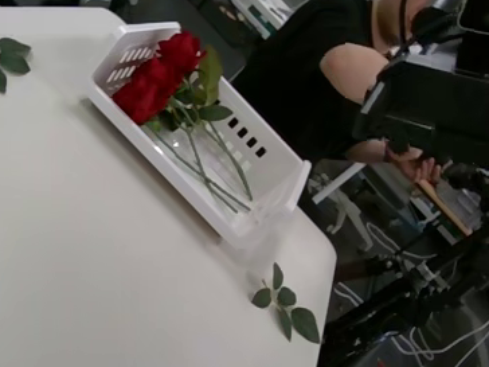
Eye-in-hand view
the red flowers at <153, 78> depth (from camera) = 83 cm.
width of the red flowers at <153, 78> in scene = 7 cm.
